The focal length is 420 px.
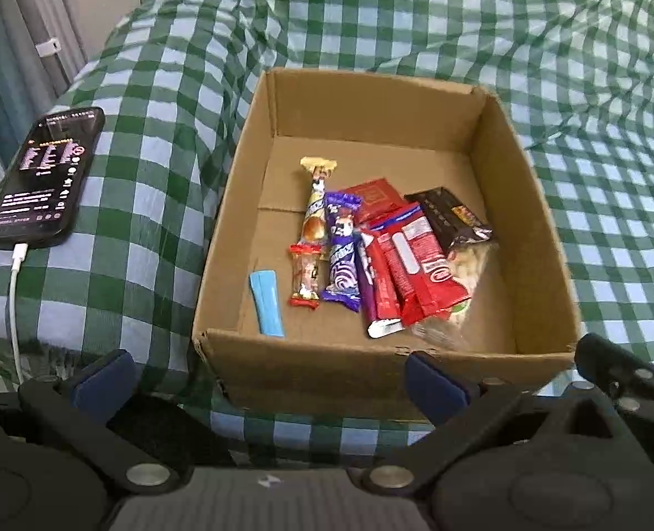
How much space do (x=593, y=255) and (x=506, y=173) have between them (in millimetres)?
182

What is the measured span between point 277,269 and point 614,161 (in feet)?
1.943

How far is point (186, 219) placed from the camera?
351mm

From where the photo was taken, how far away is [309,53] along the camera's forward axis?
2.075ft

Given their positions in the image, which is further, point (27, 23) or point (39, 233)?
point (27, 23)

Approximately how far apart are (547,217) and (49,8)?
3.232 feet

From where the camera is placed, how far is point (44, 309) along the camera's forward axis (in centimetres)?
22.2

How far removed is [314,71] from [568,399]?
1.427ft

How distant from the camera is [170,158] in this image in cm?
34.3

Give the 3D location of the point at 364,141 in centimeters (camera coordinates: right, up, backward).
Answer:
(5.0, 15.6, -50.9)

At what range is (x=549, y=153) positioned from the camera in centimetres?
55.8

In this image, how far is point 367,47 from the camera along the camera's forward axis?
2.032 feet

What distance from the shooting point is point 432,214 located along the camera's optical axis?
1.338ft

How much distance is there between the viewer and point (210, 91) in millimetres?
426

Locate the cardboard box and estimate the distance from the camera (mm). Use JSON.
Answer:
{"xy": [229, 222], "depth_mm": 320}

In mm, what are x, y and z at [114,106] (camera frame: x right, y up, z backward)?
(-200, 153, -337)

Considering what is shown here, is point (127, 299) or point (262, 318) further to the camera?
point (262, 318)

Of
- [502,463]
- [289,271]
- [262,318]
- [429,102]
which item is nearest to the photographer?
[502,463]
